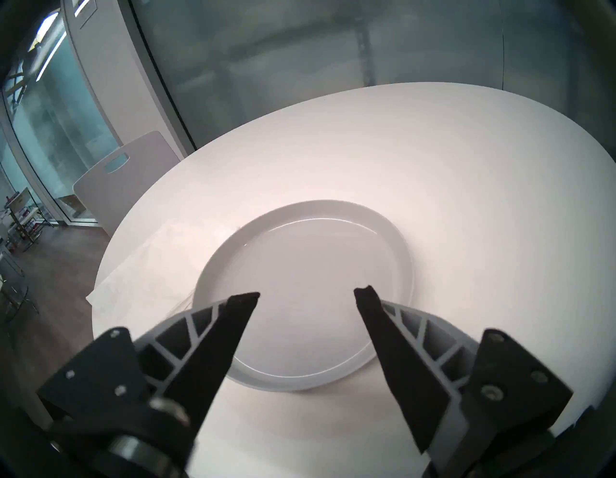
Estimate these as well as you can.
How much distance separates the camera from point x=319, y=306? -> About 18.1 centimeters.
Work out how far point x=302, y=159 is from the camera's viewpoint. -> About 39.6 centimeters.
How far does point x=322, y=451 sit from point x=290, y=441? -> About 2.0 centimeters.
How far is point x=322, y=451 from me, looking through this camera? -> About 11.2 centimeters.
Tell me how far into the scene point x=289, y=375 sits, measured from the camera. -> About 14.9 centimeters.
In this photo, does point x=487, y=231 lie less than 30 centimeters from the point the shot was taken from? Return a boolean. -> True
